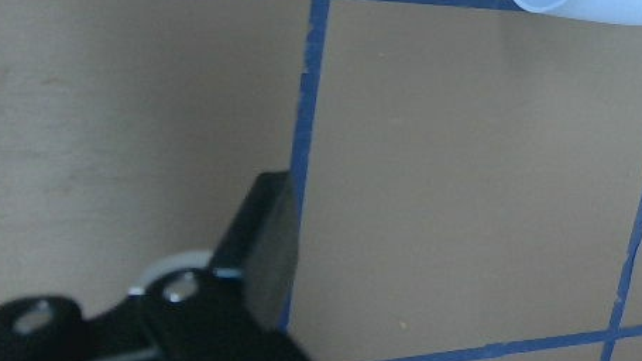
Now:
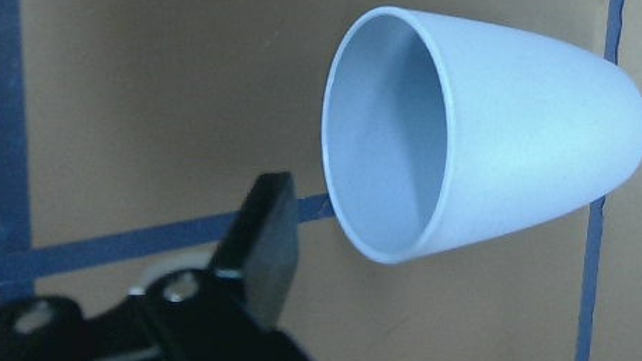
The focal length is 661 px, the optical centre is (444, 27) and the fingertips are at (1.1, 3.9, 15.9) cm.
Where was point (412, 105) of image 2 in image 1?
out of view
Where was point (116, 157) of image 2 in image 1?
out of view
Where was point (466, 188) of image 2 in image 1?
out of view
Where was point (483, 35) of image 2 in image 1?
out of view
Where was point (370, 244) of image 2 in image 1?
[525, 1]
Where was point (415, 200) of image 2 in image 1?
out of view
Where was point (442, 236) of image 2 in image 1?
[580, 4]
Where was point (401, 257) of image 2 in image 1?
[545, 9]
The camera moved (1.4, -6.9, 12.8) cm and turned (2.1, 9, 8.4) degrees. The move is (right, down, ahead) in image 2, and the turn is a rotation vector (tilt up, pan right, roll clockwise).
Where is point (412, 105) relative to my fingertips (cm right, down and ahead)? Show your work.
Same point in image 1: out of view, so can't triangulate
Depth by eye ≈ 24.2 cm
Right of the camera = (x - centre x) × depth / focal length = (412 - 444) × 24.2 / 661 = -1.2 cm
Down from the camera = (y - centre y) × depth / focal length = (105 - 27) × 24.2 / 661 = 2.9 cm
From the fingertips = (right, down, depth) - fingertips = (-1.2, 2.9, 24.2) - (1.1, 3.9, 15.9) = (-2.3, -1.0, 8.3) cm
Between the fingers? no
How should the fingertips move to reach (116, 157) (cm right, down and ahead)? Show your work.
Same point in image 1: out of view, so can't triangulate
Depth by eye ≈ 20.9 cm
Right of the camera = (x - centre x) × depth / focal length = (116 - 444) × 20.9 / 661 = -10.4 cm
Down from the camera = (y - centre y) × depth / focal length = (157 - 27) × 20.9 / 661 = 4.1 cm
From the fingertips = (right, down, depth) - fingertips = (-10.4, 4.1, 20.9) - (1.1, 3.9, 15.9) = (-11.5, 0.2, 5.0) cm
Between the fingers? no
